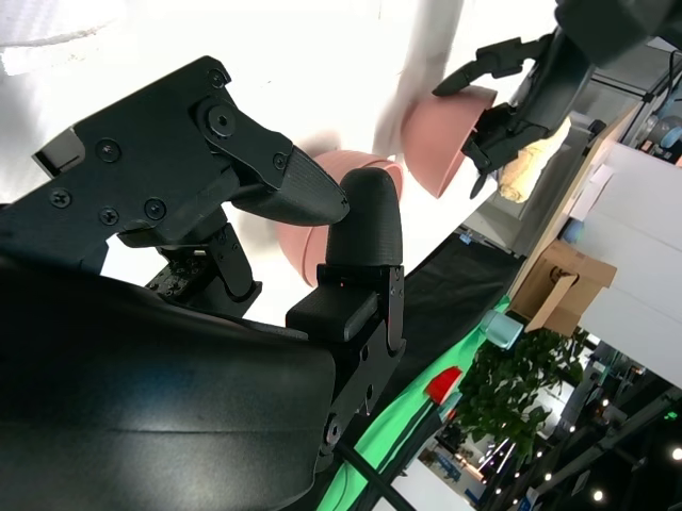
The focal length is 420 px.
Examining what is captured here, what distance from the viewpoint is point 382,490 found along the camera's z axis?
746 millimetres

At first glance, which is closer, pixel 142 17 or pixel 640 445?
pixel 142 17

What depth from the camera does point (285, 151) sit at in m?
0.10

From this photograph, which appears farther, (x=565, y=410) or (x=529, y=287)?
(x=565, y=410)

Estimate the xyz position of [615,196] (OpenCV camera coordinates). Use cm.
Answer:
(124.2, -28.4, 190.3)

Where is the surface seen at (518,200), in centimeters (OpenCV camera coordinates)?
(29.6, -9.8, 70.9)

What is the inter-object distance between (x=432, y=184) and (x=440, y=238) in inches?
13.40

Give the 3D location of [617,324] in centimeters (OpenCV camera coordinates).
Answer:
(141.2, 34.0, 214.6)

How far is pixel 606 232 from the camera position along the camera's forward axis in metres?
1.99

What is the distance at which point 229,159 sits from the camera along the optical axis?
0.09 meters

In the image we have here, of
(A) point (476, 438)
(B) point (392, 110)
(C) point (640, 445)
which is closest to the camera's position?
(B) point (392, 110)

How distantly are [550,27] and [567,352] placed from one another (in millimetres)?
3672

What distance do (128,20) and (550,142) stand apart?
2.235ft

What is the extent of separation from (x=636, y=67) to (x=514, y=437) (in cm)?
290.8

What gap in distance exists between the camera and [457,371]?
983 mm

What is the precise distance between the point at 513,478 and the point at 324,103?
580.0 cm

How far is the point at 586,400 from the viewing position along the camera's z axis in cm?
498.7

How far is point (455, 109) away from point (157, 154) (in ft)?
1.16

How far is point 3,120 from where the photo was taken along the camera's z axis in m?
0.17

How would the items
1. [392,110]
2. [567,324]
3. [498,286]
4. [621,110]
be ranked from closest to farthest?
[392,110]
[498,286]
[621,110]
[567,324]

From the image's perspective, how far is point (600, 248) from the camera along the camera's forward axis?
2.03 m

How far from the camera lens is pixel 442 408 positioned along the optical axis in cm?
134.3

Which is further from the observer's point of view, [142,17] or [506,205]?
[506,205]
